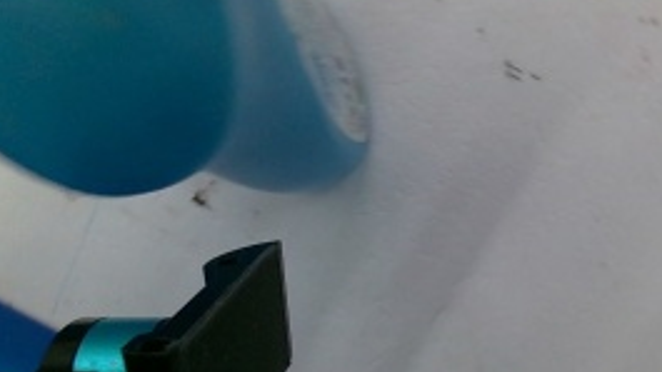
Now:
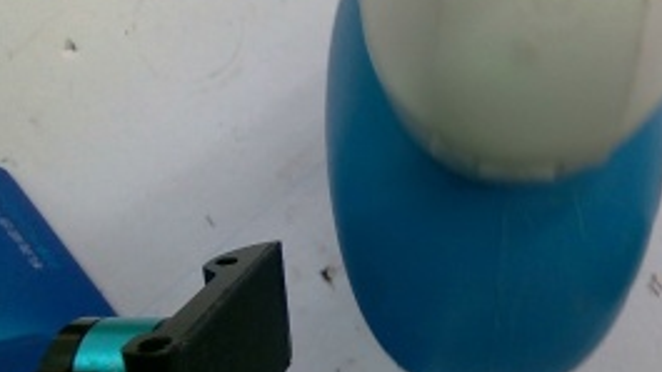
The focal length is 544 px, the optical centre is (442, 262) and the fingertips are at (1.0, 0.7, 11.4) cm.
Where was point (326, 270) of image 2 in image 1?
[197, 195]
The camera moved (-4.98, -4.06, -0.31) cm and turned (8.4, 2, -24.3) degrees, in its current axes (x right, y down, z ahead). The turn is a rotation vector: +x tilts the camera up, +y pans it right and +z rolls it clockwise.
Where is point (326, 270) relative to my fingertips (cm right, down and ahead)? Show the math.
Same point in image 1: (197, 195)
Lens distortion: small
Without the rotation = (197, 195) rotated by (-8.4, -2, 24.3) degrees = (212, 174)
Disparity in x = 212 - 326 = -114 px
Pixels from centre = 212 - 442 = -230 px
Depth = (focal length * move right - pixels from centre * move ahead) / disparity = (544 * (-4.98) - (-230) * (-0.31)) / (-114) = (-2709.12 - 71.3) / (-114) = -2780.42 / (-114) = 24.4 cm
Right of the camera = (x - centre x) * depth / focal length = (326 - 442) * 24.4 / 544 = -5.2 cm
Down from the camera = (y - centre y) * depth / focal length = (270 - 262) * 24.4 / 544 = 0.4 cm
From the fingertips = (right, down, depth) - fingertips = (-5.2, 0.4, 24.4) - (1.0, 0.7, 11.4) = (-6.2, -0.3, 13.0) cm
Is that point where the fingertips would close? no
